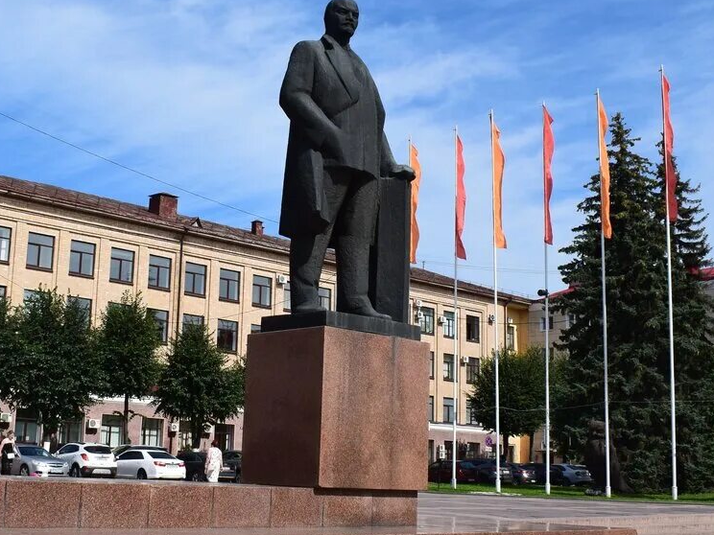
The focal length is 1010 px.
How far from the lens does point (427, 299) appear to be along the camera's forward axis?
62.1m

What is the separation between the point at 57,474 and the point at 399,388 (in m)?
22.7

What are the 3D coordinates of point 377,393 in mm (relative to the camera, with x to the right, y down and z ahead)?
(193, 1198, 9641)

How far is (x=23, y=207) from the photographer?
44654 millimetres

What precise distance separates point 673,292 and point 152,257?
24109 mm

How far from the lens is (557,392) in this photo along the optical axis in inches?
2082

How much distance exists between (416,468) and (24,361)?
31.5 m

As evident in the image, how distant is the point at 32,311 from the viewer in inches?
1589

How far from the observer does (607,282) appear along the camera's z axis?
3843cm

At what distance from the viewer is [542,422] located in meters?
53.0

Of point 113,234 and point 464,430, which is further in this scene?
point 464,430

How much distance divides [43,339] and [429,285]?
27.9 metres

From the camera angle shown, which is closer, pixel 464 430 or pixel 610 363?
pixel 610 363

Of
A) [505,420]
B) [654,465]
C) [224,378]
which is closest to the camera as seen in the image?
[654,465]

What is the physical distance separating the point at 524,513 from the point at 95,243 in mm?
31189

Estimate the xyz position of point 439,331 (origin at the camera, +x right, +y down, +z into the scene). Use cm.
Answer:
(501, 392, 6263)

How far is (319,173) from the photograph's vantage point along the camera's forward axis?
1005 centimetres

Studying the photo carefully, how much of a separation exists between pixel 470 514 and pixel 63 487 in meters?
9.34

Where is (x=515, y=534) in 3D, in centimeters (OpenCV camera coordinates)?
(154, 260, 992)

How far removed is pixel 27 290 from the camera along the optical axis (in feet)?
145

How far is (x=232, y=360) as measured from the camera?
5054 centimetres

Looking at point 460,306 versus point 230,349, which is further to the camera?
point 460,306

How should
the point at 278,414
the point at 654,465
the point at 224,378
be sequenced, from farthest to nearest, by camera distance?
1. the point at 224,378
2. the point at 654,465
3. the point at 278,414
